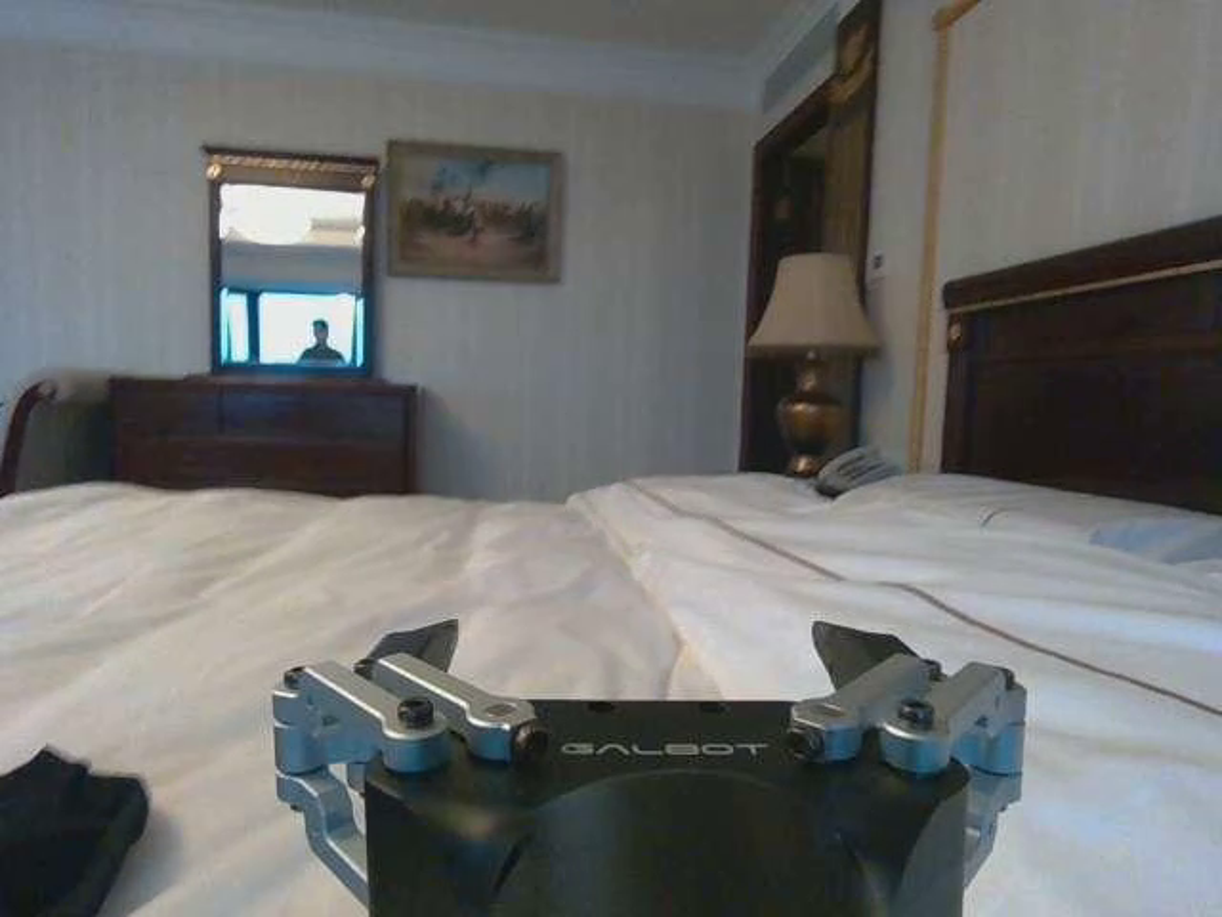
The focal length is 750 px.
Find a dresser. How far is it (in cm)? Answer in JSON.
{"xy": [337, 438], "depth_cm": 297.4}
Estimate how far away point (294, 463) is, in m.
2.957
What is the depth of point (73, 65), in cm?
312.1
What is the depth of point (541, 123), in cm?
346.5
